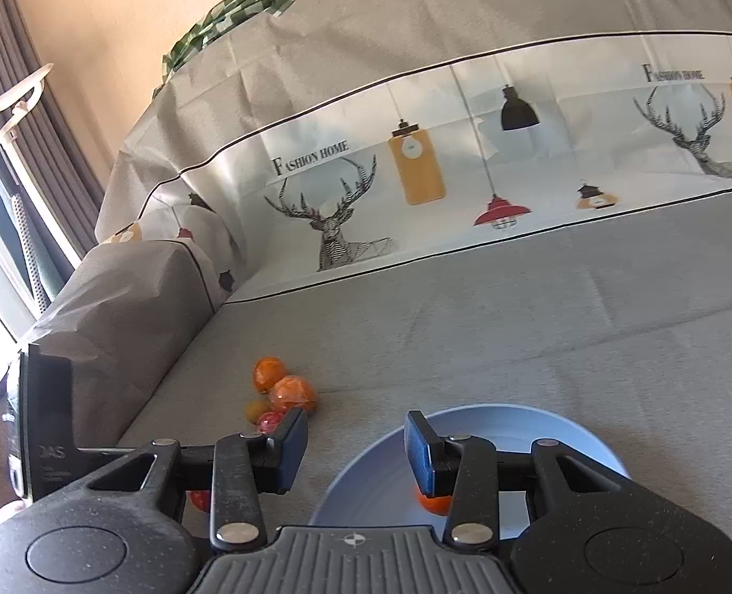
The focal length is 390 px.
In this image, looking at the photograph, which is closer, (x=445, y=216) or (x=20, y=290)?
(x=445, y=216)

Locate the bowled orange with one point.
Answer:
(434, 504)

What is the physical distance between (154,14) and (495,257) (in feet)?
2.940

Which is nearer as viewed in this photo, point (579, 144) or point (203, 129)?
point (579, 144)

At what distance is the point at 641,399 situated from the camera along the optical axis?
0.226m

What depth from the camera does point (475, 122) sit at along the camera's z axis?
515mm

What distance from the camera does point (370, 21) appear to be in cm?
49.1

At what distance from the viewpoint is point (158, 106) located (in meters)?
0.597

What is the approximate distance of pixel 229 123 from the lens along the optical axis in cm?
58.5

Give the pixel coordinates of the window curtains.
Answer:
(42,145)

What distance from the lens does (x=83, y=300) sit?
0.409 meters

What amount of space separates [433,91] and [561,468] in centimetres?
55.0

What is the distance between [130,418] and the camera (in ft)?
1.250

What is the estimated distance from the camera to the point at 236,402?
1.290 feet

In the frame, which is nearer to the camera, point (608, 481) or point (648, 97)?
point (608, 481)

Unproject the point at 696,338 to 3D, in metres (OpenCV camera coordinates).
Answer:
(0.269, 0.027, 0.238)

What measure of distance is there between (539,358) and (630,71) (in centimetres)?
48.0

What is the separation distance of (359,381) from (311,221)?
0.344m

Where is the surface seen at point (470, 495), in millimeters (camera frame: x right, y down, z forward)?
(21, 39, 69)
